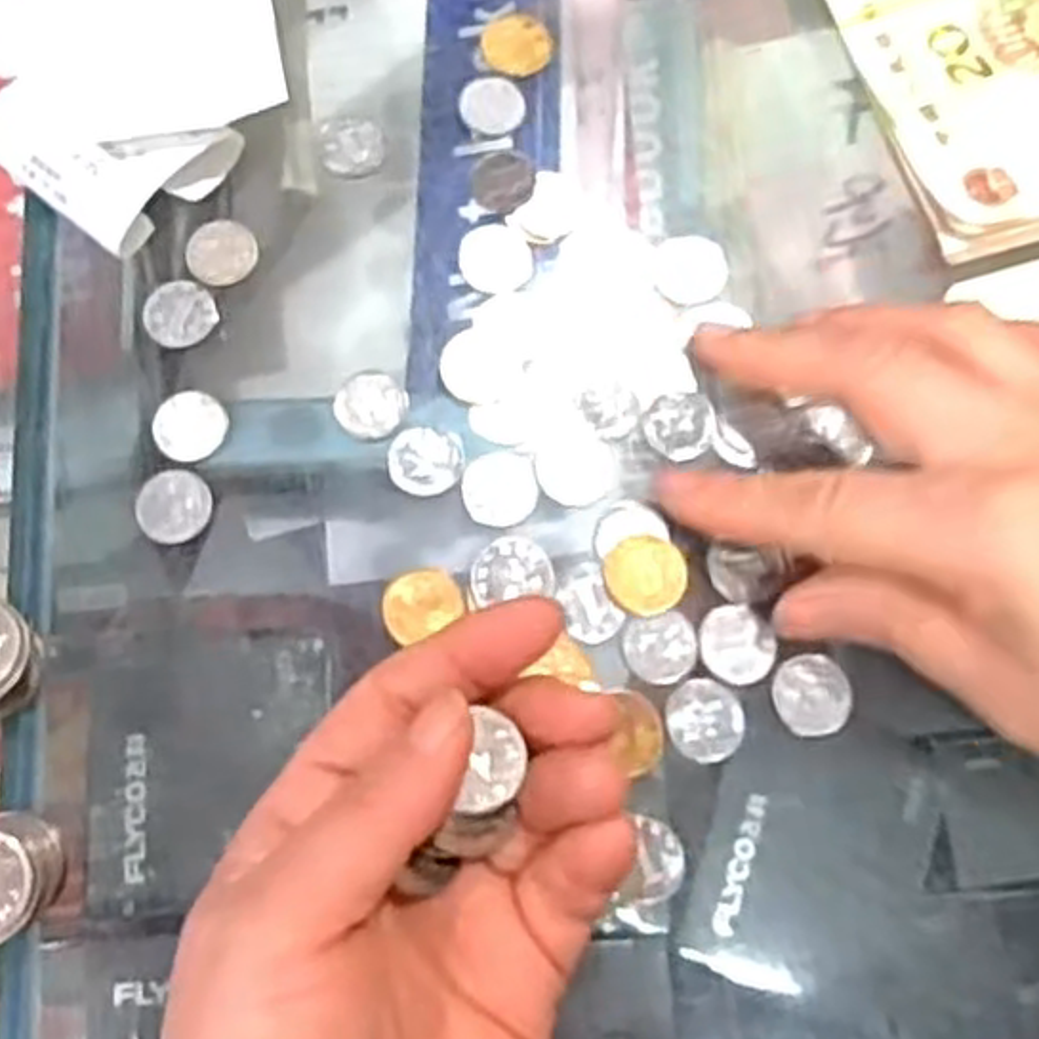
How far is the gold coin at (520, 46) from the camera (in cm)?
35.3
